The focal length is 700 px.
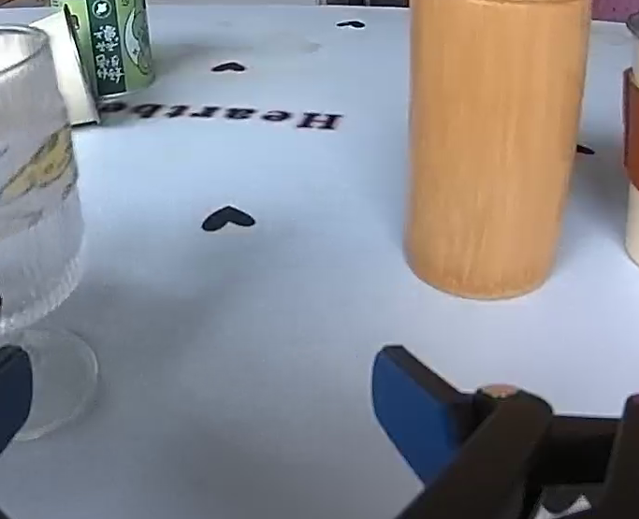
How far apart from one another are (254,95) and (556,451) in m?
0.429

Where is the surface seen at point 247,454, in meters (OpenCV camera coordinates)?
(-0.021, 0.061, 0.212)

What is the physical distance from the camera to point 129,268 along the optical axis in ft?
0.983

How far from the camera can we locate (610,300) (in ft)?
0.904

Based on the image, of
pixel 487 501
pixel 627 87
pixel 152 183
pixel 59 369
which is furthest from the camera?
pixel 152 183

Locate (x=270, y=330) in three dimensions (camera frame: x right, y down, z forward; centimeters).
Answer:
(-1.8, 2.7, 26.5)

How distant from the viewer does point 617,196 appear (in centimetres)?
35.0

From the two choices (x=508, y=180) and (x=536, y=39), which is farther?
(x=508, y=180)

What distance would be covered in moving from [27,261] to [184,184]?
0.197 metres

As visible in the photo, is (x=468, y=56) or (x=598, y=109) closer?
(x=468, y=56)

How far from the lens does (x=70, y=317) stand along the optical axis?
270mm

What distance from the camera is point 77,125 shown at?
445 mm

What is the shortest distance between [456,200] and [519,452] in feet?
0.610

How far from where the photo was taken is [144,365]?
24.6 cm

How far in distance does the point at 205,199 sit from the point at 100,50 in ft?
0.632

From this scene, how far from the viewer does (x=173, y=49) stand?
0.597m

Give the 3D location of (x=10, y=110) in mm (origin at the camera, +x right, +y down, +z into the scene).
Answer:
(-77, -37, 159)

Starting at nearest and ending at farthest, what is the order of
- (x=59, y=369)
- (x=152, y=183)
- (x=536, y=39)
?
1. (x=536, y=39)
2. (x=59, y=369)
3. (x=152, y=183)

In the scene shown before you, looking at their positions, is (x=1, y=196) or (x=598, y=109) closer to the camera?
(x=1, y=196)

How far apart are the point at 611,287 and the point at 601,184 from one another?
100 millimetres

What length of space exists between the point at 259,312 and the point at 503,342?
0.313ft

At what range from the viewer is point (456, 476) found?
0.075m

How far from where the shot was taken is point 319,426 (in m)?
0.223
